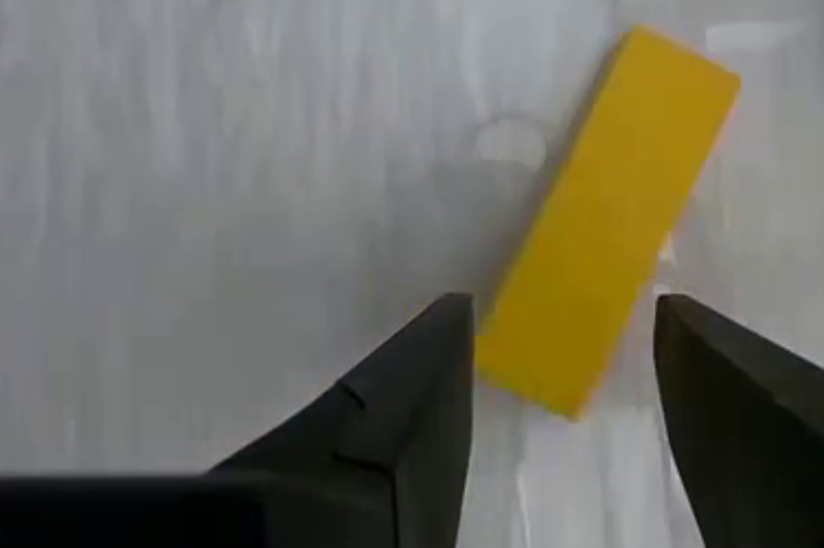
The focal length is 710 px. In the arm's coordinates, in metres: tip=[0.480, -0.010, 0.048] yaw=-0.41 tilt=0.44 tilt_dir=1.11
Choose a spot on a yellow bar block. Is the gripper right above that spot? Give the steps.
Yellow bar block: at (610, 220)
Where the gripper would land: (542, 313)
Gap right in the picture ≈ 0.013 m
Gap up in the picture ≈ 0.018 m
Picture right, in the arm's axes = (cos(yaw), sin(yaw)) = (cos(-0.41), sin(-0.41)) = (0.917, -0.399)
Picture up, in the arm's axes = (-sin(yaw), cos(yaw)) = (0.399, 0.917)
Move = gap right · picture right + gap up · picture up = 0.013 · (0.917, -0.399) + 0.018 · (0.399, 0.917) = (0.019, 0.011) m
Goal = tip + move = (0.480, -0.010) + (0.019, 0.011) = (0.499, 0.001) m
Distance to move = √(0.019² + 0.011²) = 0.022 m
Lined up (within 0.02 m)? 0.022 ≥ 0.02, so no
